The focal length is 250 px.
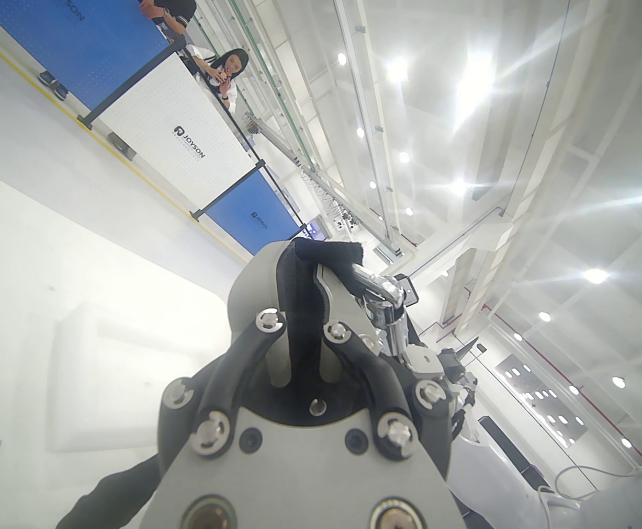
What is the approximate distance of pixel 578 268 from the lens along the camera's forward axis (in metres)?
3.832

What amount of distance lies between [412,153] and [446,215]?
1366 mm

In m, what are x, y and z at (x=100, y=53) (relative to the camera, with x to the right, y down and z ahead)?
(-1.836, -1.779, 1.815)

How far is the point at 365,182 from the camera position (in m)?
6.330

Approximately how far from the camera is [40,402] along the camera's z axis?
208 mm

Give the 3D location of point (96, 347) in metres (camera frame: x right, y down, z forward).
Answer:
(-0.264, 0.098, 0.267)

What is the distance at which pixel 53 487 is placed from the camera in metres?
0.173

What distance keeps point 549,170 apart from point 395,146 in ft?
8.149

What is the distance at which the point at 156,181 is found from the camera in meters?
2.797

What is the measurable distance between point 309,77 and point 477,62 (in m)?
3.485

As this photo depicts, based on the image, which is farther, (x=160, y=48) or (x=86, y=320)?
(x=160, y=48)

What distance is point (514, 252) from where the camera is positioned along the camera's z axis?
476.0 centimetres

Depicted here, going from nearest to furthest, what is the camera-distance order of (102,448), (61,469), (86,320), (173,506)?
(173,506)
(61,469)
(102,448)
(86,320)

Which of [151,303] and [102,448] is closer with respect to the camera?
[102,448]

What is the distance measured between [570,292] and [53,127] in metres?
6.941

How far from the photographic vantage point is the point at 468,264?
5668 mm

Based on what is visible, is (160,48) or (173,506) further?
(160,48)

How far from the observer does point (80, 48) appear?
5.682 feet

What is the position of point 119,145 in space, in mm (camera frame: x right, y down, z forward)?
(-2129, -1266, 2432)

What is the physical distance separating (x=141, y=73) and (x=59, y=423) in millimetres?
2941

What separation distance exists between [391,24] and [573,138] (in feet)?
9.140

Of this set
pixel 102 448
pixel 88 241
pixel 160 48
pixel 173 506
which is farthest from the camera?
pixel 160 48

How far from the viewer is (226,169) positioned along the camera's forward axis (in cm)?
285.6
